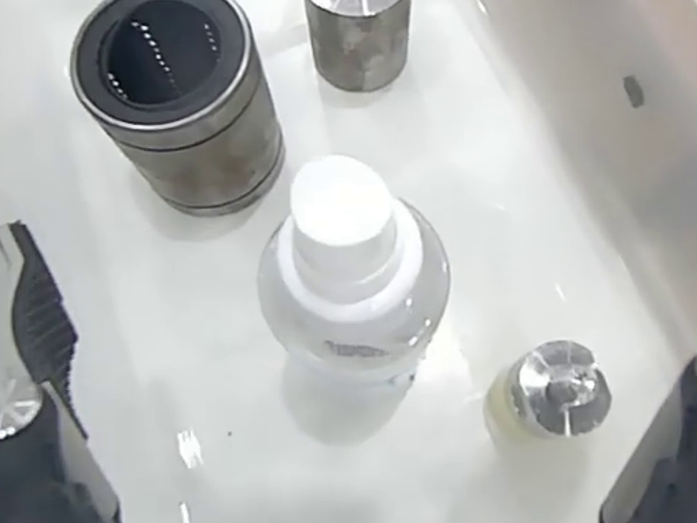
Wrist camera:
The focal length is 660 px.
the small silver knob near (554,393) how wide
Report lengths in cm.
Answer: 2.5 cm
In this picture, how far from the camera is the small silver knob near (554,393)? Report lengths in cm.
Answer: 17.1 cm
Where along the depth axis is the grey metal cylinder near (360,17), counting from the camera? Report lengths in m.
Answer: 0.211 m
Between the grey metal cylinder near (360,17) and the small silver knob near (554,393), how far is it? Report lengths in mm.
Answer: 127 mm
